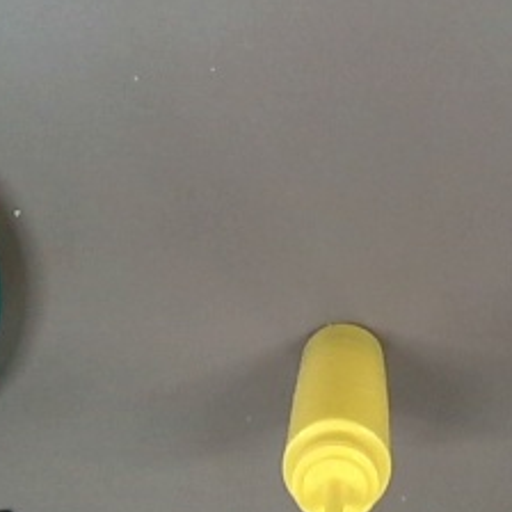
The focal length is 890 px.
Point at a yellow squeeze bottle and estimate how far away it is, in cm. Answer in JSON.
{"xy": [339, 449], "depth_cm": 37.9}
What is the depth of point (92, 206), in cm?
50.8
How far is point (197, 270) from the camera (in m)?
0.515
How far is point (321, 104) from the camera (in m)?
0.490
